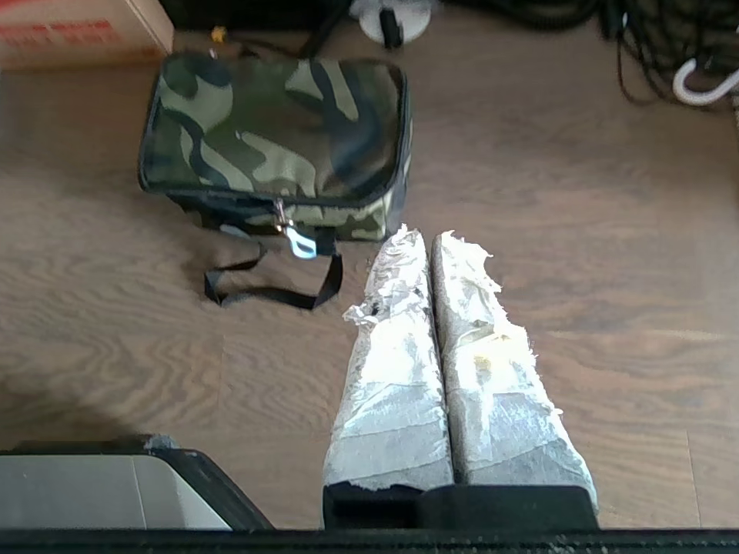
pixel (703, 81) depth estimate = 73.0 cm
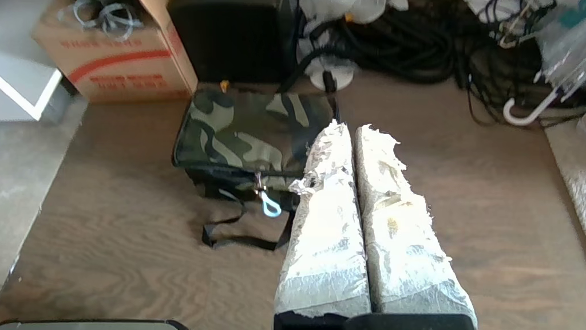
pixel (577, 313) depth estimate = 64.3 cm
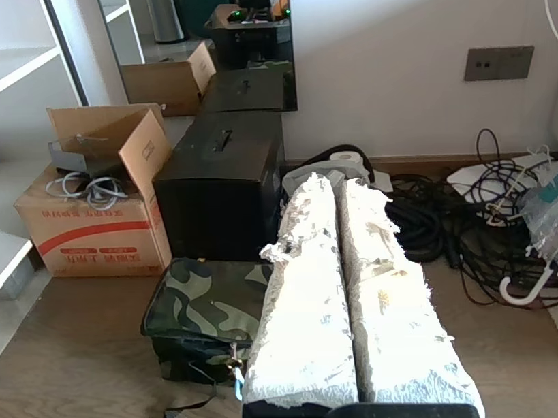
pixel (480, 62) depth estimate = 121.9 cm
